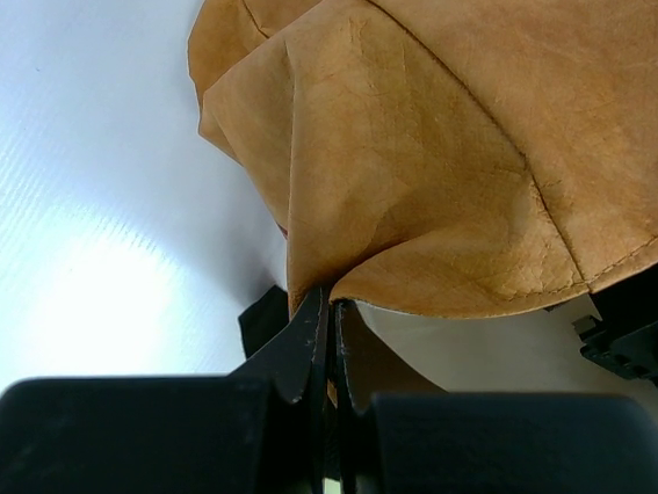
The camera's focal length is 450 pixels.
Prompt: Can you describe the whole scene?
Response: A folded tan material with stitched seams fills much of the upper part of the view, and a black two-fingered gripper reaches up from the bottom to its edge. Behind them is a pale, shiny surface with a bright glare on the left. Part of a black object is visible at the right edge.

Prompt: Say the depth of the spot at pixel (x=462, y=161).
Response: 12.8cm

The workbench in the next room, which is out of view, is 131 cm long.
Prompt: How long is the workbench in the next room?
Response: 131 cm

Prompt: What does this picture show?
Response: A dark gripper is closed on the edge of a tan, leather-like piece of material with visible stitching, above a pale surface.

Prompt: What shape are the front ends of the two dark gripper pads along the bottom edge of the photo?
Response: Roughly rectangular with rounded corners

